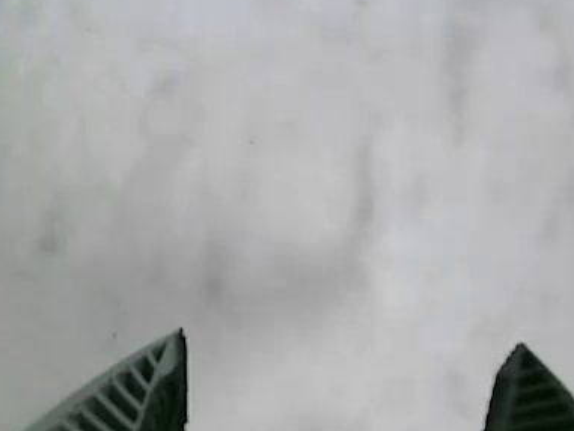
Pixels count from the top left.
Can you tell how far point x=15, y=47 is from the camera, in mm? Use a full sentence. Seen from the camera, point x=15, y=47 lies at a depth of 176 millimetres.
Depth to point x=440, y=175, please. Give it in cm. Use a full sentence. Relative to the camera, point x=440, y=175 sits at a depth of 16.6 centimetres.
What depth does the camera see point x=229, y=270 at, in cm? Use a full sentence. Point x=229, y=270 sits 16.6 centimetres from the camera.
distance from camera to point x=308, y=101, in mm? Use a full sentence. Point x=308, y=101 lies at roughly 170 millimetres from the camera.
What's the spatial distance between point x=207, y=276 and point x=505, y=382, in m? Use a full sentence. As the crow flies, point x=207, y=276 to point x=505, y=382 is 0.079 metres.
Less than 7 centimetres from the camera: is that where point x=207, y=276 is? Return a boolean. False
